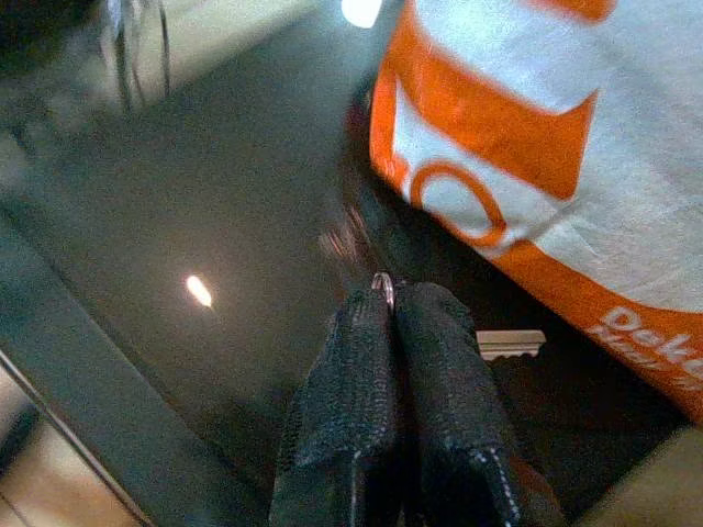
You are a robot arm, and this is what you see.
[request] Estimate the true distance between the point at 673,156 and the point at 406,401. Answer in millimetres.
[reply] Straight line: 127 mm.
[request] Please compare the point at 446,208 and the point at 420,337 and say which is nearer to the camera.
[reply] The point at 420,337 is closer.
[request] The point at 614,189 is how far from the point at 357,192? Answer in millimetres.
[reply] That's roughly 145 mm.
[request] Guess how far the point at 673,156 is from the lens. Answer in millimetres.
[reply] The camera is 136 mm from the point at 673,156.
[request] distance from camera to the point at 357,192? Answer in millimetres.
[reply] The camera is 267 mm from the point at 357,192.
